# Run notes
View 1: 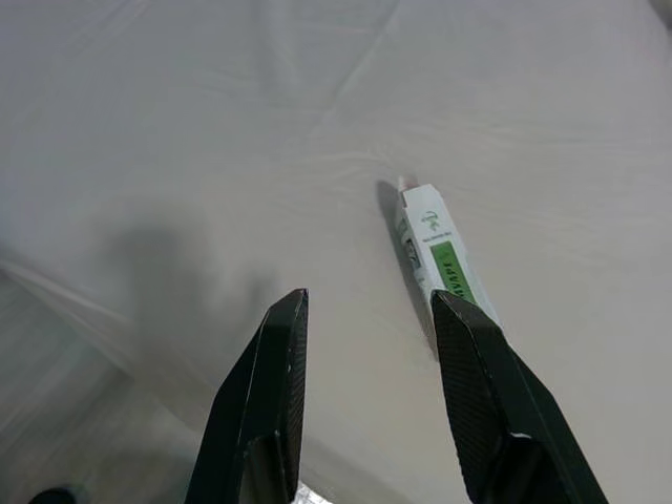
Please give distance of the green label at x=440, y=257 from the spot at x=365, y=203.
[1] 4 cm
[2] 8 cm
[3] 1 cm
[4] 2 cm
2
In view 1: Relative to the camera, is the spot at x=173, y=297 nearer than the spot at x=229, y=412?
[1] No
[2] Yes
1
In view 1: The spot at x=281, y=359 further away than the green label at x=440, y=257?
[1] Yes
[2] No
2
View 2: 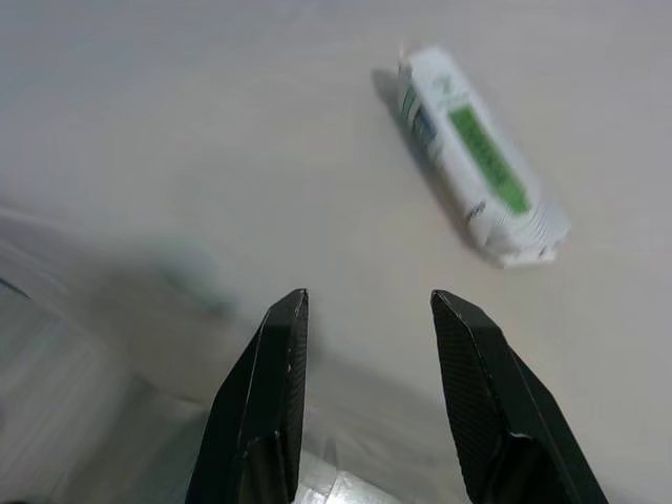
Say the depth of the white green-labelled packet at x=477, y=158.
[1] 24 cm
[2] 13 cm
1
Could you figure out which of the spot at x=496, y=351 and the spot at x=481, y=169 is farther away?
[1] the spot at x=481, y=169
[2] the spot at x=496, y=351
1
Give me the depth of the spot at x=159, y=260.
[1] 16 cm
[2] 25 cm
2
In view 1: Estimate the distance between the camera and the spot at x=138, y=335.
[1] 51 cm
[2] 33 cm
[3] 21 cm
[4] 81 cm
2
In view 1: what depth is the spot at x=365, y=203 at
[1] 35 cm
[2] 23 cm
1
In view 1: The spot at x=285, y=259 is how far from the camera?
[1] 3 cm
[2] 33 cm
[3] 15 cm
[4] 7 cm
2
